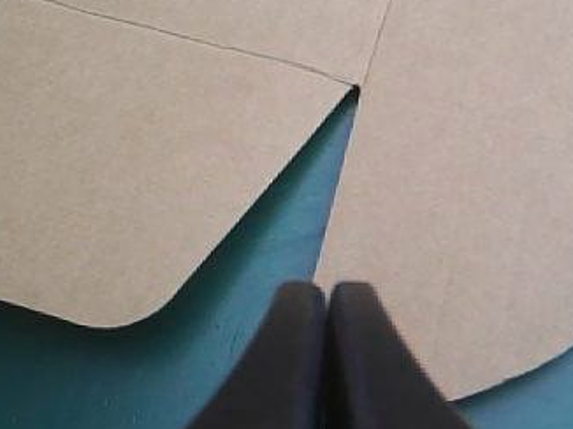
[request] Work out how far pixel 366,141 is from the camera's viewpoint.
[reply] approx. 0.236 meters
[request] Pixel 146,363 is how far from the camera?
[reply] approx. 0.217 meters
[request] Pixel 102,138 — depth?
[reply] approx. 0.238 meters
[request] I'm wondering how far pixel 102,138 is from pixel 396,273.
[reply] approx. 0.087 meters
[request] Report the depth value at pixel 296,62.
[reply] approx. 0.244 meters
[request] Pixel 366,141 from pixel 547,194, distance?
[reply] approx. 0.050 meters
